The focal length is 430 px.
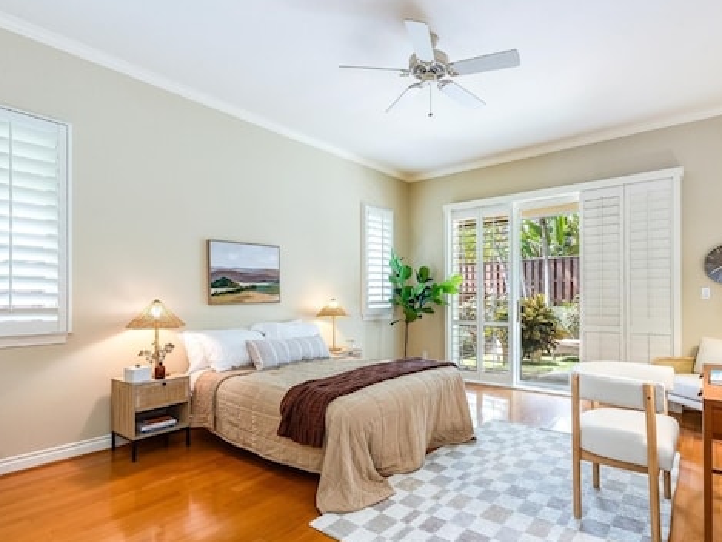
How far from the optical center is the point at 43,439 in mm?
3323

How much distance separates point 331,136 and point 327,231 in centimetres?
112

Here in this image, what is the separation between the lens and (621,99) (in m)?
3.82

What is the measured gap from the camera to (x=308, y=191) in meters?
5.21

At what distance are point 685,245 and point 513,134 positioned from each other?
218 cm

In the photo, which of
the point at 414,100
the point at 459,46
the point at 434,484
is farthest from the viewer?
the point at 414,100

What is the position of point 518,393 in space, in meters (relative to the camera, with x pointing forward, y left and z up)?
(4.97, -1.94, -1.51)

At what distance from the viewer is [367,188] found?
19.6 feet

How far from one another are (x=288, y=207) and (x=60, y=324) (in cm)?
238

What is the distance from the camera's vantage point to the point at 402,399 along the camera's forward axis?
2902 millimetres

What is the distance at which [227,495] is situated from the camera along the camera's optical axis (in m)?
2.73

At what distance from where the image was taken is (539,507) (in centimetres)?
229

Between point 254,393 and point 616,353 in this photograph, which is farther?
point 616,353

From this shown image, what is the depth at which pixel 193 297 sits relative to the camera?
4.17 metres

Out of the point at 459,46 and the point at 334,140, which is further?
the point at 334,140

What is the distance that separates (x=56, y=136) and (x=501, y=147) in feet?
14.3

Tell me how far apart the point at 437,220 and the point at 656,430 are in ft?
15.0

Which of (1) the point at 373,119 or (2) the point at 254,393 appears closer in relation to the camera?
(2) the point at 254,393

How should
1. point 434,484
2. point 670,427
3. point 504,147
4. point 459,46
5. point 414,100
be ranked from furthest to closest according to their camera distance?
1. point 504,147
2. point 414,100
3. point 459,46
4. point 434,484
5. point 670,427

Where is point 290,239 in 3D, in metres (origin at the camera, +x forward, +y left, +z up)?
(4.99, 0.77, 0.35)

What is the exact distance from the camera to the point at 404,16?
2.86 m

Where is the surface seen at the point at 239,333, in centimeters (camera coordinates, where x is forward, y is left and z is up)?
(408, 109, -59)

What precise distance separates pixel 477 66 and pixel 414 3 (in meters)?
0.55
